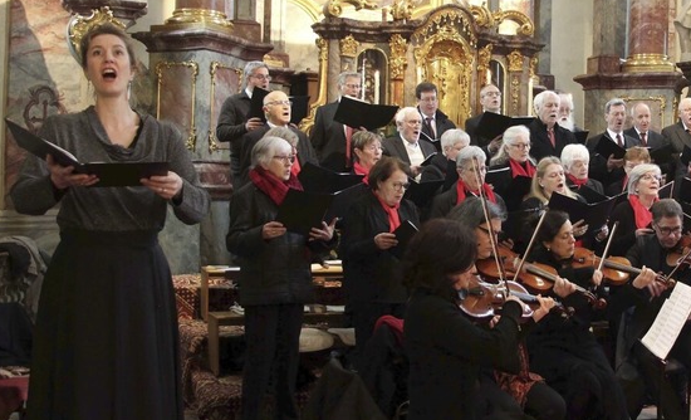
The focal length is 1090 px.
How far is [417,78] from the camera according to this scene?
1115 cm

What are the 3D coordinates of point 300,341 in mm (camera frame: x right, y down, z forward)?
(-256, 753, 6287)

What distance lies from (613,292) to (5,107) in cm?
520

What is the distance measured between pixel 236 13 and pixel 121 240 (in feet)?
26.7

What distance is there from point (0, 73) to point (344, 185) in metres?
4.10

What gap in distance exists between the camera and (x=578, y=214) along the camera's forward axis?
6113 millimetres

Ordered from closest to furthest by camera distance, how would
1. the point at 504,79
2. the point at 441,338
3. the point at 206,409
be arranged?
the point at 441,338 → the point at 206,409 → the point at 504,79

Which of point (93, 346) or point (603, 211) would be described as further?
point (603, 211)

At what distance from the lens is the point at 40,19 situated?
29.3 ft

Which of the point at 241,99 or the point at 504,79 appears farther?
the point at 504,79

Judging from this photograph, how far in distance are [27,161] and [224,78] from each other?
18.7 feet

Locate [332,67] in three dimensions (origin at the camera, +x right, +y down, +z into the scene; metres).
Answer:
(-0.13, -1.43, 10.93)

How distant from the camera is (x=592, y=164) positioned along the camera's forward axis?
851cm

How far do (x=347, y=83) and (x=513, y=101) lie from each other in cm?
439

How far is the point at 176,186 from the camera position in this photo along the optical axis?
3.25 metres

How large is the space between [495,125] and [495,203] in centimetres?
176

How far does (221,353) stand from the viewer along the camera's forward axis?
6504 mm

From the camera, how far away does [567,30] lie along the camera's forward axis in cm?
1338

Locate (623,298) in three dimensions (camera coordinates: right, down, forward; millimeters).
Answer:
(1550, 493, 6098)

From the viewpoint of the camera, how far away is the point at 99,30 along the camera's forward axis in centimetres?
340

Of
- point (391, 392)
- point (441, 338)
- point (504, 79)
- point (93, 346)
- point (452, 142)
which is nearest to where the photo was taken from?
point (93, 346)

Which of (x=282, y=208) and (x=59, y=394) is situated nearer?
(x=59, y=394)

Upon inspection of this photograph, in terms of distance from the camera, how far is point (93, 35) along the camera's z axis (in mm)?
3397
